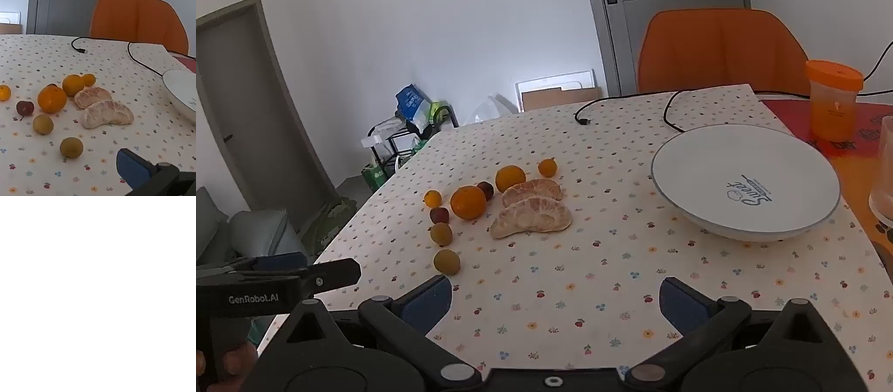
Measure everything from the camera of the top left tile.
Please report the distance between the lens and the dark red fruit at <25, 108>. I need it in millimetres.
It's 308 millimeters away.
Is the large orange at <52, 99> nearer to the point the photo was taken from than point <17, 167>? (Y/N)
N
which one is more distant point <31, 31> or the greenish-brown fruit at <71, 147>
I think point <31, 31>.
